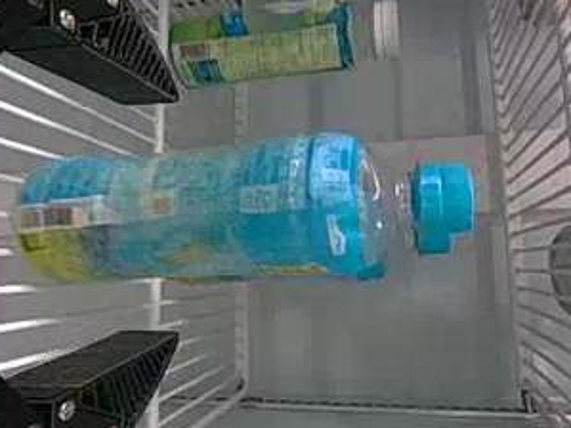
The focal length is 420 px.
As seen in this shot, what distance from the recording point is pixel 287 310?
46.1cm

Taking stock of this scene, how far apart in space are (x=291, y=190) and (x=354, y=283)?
0.30 meters

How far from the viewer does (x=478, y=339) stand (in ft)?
1.32

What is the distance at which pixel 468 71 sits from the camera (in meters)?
0.44

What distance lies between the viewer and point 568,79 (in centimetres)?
23.4

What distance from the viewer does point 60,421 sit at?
107 millimetres

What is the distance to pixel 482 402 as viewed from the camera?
15.38 inches

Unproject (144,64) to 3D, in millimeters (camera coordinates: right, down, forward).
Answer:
(-53, -56, 161)

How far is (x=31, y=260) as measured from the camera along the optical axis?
202 mm

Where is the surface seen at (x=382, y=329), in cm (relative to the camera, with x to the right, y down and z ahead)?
(10.3, 12.2, 43.1)

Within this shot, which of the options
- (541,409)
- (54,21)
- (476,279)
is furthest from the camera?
(476,279)

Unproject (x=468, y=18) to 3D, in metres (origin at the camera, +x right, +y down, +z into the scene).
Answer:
(0.205, -0.219, 0.443)

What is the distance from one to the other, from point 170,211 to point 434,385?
1.146 ft

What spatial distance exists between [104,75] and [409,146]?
13.64 inches

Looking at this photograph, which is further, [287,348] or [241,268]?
[287,348]

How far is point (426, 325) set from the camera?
0.42 m

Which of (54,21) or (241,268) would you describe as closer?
(54,21)

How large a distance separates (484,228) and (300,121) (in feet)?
0.78

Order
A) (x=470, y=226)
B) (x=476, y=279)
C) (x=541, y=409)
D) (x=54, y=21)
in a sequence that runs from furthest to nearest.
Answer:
(x=476, y=279), (x=541, y=409), (x=470, y=226), (x=54, y=21)

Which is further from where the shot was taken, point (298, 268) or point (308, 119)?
point (308, 119)

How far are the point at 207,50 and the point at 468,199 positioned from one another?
24.3cm

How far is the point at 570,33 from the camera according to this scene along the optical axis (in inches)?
8.95

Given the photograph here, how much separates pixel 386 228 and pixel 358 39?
0.592ft
